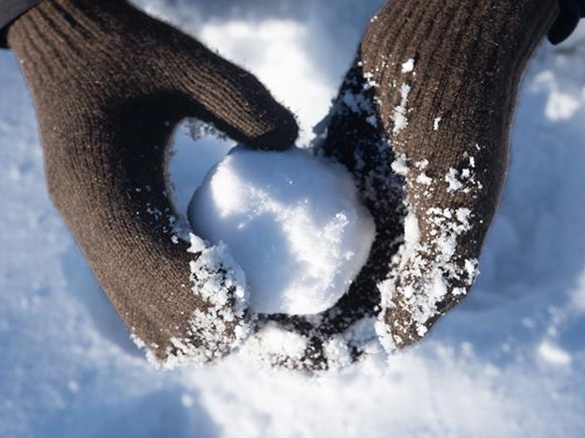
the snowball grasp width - 8.0 centimeters.
